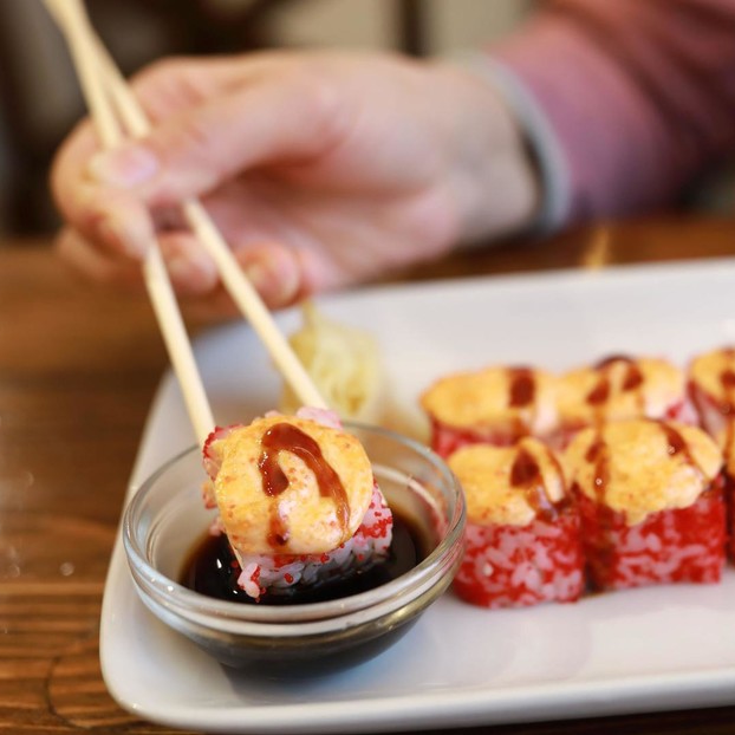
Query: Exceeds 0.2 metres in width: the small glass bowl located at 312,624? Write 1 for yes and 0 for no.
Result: 0
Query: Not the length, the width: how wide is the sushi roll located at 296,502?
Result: About 0.047 metres across.
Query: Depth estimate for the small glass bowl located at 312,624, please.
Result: The camera is 0.353 metres from the small glass bowl located at 312,624.
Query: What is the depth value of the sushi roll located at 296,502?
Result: It's roughly 0.353 metres from the lens.
